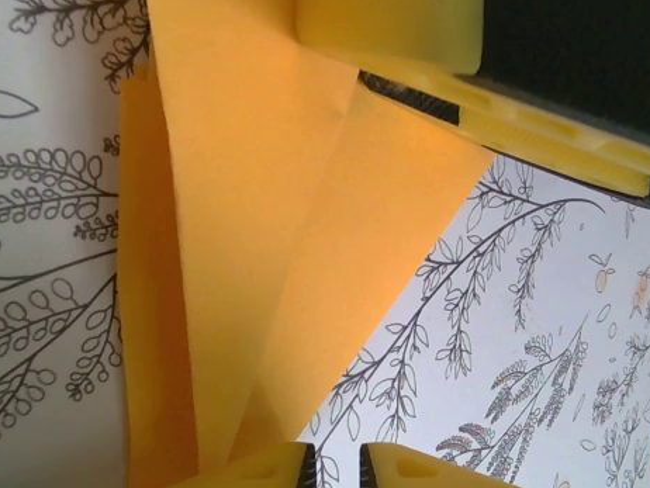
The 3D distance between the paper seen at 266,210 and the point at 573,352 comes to 13.4 cm.
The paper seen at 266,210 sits 8.6 cm from the camera.
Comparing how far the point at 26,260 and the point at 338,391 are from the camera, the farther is the point at 338,391.
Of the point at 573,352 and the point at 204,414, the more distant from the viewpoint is the point at 573,352.
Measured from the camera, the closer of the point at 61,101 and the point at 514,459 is the point at 61,101.
